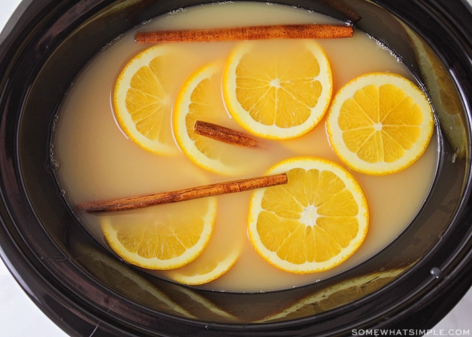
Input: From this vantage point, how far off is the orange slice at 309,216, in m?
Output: roughly 0.497 metres
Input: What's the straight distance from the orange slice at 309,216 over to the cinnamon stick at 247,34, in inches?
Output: roughly 4.9 inches
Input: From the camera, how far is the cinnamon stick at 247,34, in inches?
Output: roughly 20.0 inches
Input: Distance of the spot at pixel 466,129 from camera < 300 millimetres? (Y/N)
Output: N
